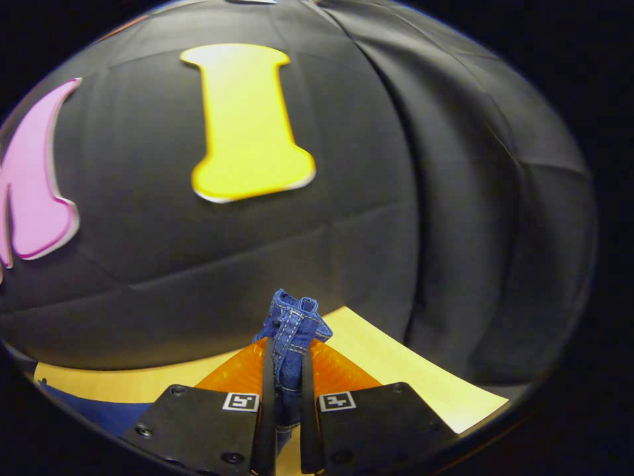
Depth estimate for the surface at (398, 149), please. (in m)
0.454 metres.
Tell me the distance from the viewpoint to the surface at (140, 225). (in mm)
206 millimetres.
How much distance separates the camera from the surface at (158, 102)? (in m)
0.167 metres.
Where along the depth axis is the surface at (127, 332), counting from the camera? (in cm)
22.4 centimetres.
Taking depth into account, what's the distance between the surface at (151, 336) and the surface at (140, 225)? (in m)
0.236 metres.
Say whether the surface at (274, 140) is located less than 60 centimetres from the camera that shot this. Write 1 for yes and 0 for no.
1
